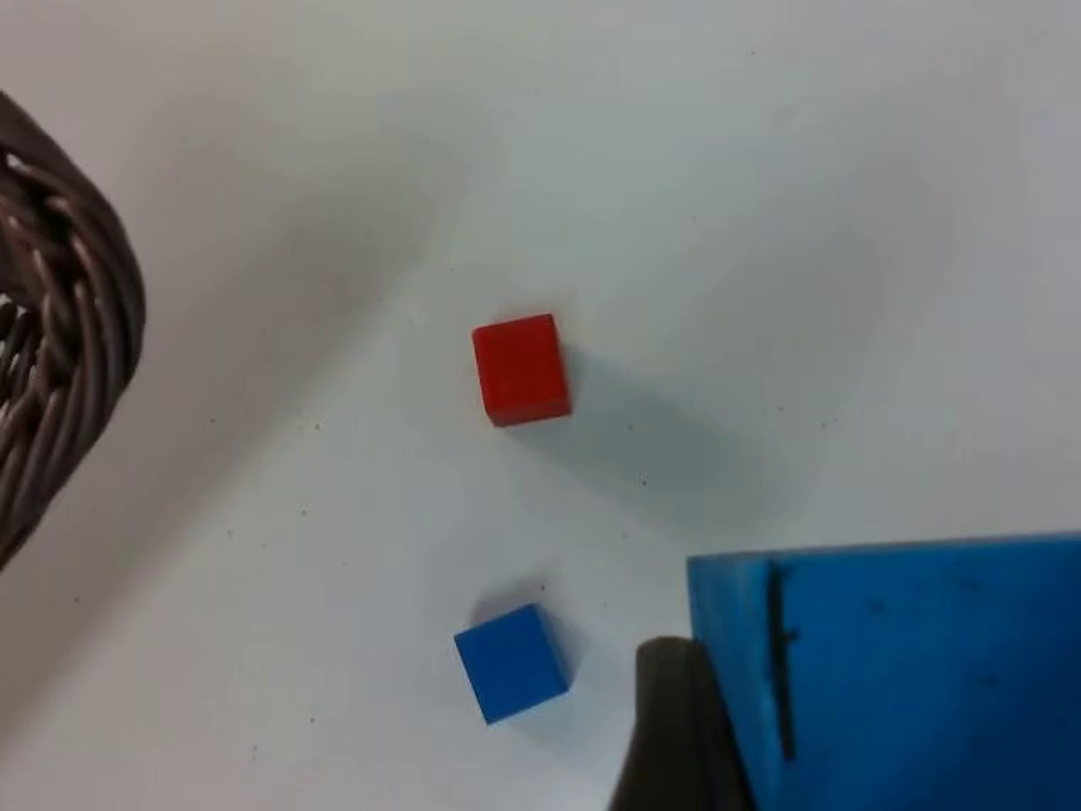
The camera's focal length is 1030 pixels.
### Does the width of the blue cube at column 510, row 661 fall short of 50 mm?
Yes

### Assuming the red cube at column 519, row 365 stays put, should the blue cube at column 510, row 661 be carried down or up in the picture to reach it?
Up

